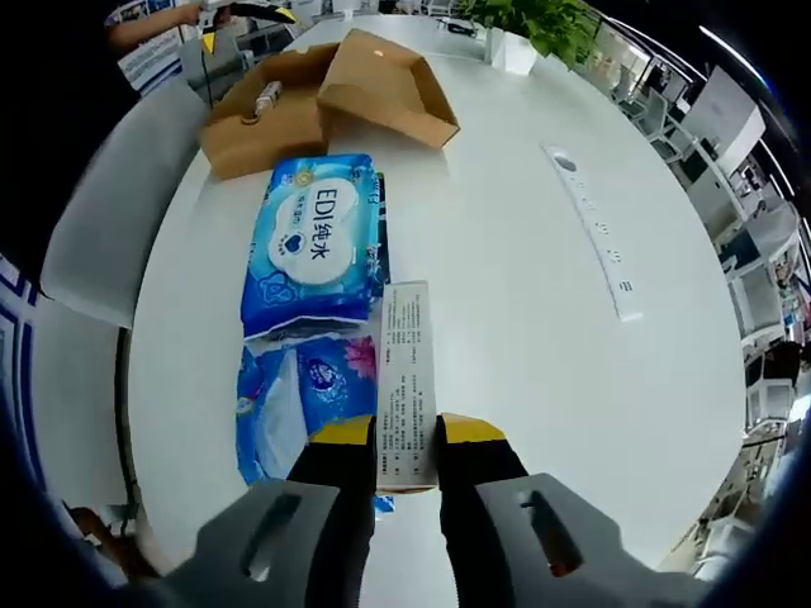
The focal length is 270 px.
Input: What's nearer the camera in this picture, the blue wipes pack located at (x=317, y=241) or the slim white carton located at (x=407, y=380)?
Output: the slim white carton
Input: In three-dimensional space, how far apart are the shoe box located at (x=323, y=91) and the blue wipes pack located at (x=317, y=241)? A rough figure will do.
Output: 15 centimetres
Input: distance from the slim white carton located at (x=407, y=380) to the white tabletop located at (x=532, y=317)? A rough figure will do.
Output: 16 centimetres
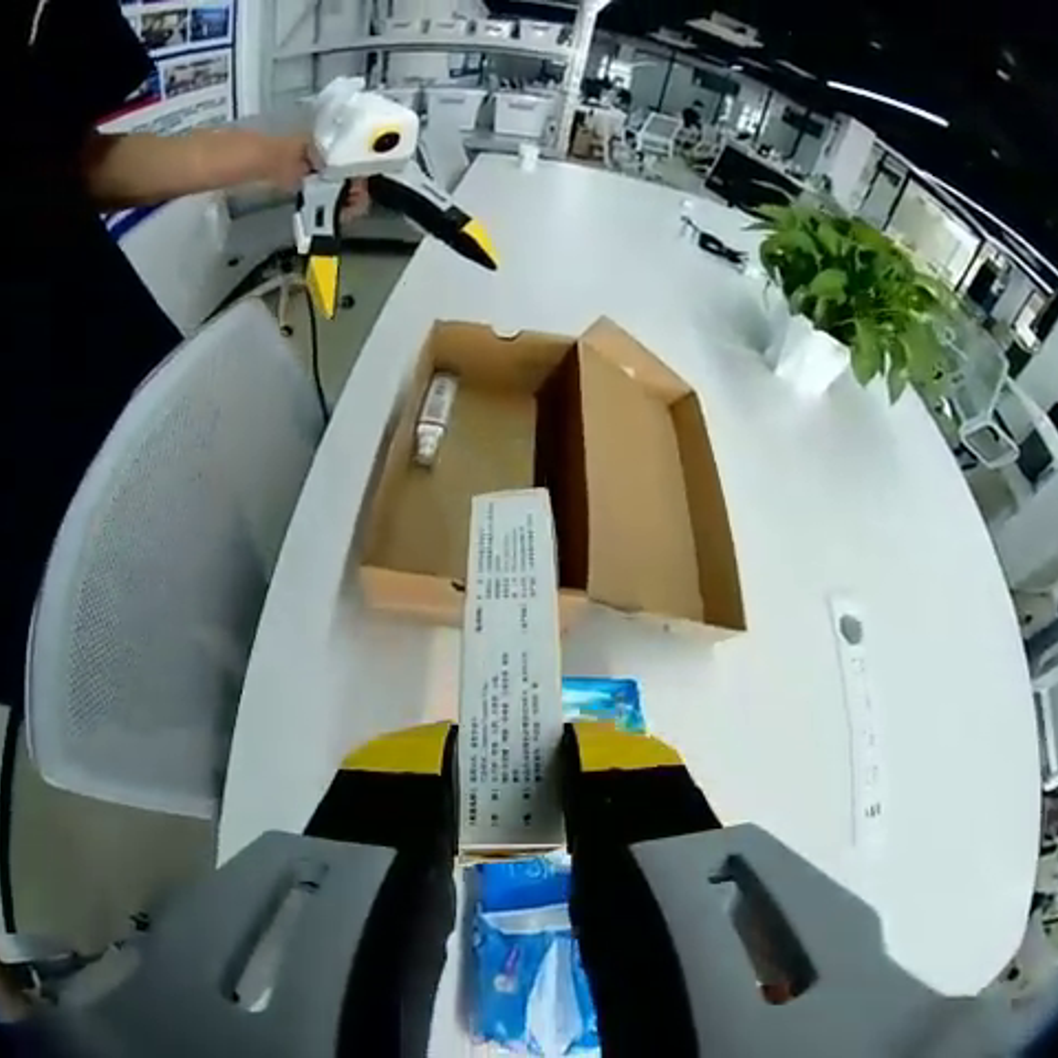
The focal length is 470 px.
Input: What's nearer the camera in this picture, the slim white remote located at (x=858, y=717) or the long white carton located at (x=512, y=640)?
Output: the long white carton
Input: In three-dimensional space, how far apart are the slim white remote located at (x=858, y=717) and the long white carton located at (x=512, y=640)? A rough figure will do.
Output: 47 centimetres
